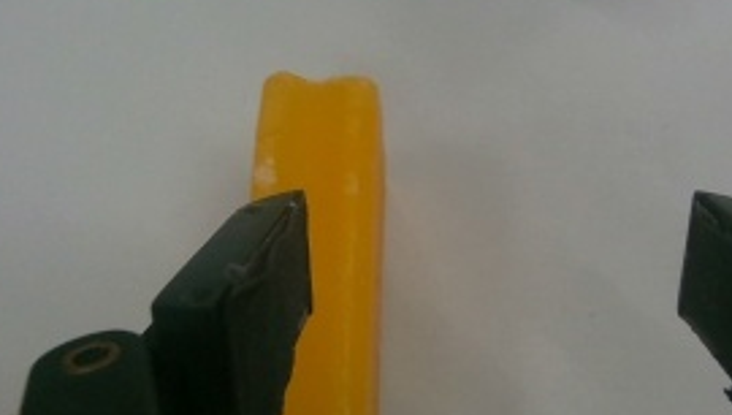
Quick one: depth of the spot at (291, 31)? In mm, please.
Approximately 234 millimeters.
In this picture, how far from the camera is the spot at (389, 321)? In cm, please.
Maybe 19.4 centimeters.
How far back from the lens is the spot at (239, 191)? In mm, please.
214 millimeters.
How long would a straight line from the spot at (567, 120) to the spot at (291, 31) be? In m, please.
It's about 0.112 meters.
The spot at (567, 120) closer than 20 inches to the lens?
yes
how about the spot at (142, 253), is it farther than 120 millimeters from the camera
yes
